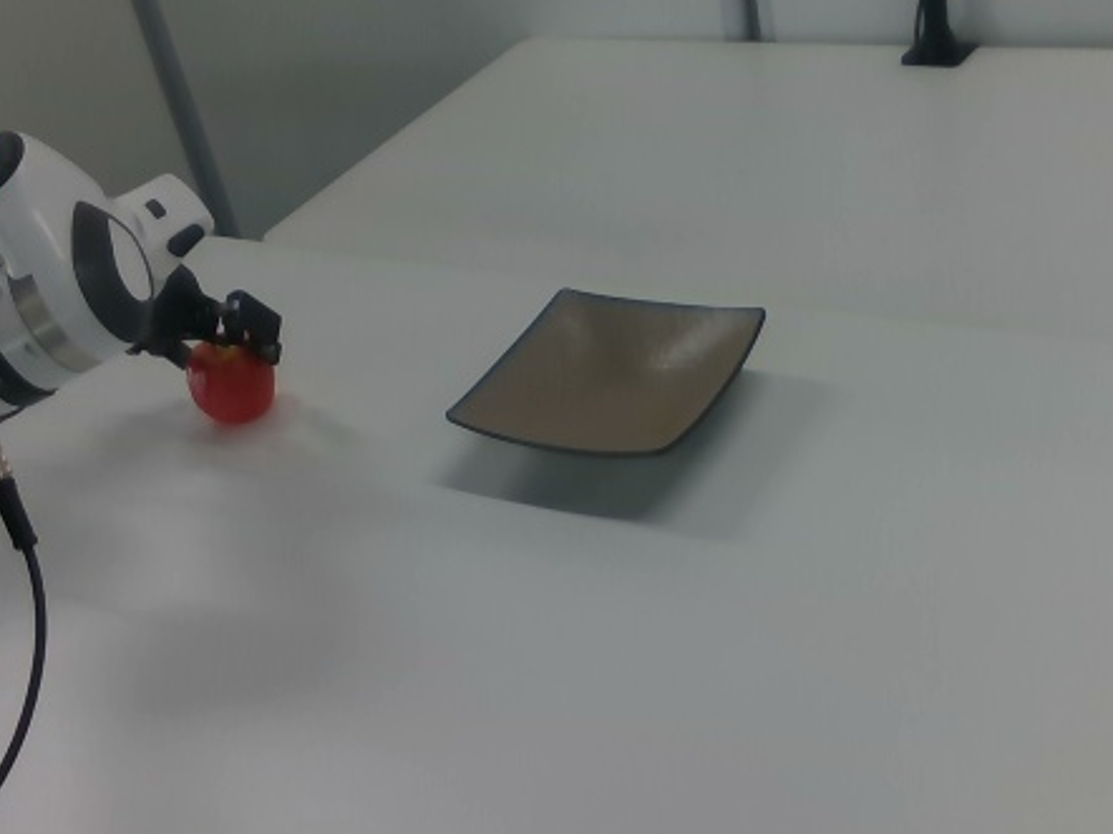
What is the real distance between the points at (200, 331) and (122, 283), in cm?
21.9
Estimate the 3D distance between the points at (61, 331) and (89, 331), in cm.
1.9
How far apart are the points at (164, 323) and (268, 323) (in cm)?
9.8
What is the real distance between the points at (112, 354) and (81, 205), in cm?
11.4
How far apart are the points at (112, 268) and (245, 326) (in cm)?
21.8
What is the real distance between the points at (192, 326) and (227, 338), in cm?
3.2
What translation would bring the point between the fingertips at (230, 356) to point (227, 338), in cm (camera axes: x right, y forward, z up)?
1.7, -7.5, 1.5
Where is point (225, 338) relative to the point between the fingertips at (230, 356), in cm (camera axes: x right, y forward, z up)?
1.5, -7.6, 1.5
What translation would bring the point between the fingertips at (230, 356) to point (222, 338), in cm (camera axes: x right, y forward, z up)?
1.3, -7.7, 1.5
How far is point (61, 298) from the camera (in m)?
1.082
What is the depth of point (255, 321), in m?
1.318
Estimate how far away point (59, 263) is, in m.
1.087
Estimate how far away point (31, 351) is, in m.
1.092
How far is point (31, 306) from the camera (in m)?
1.084
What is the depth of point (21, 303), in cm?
108.6
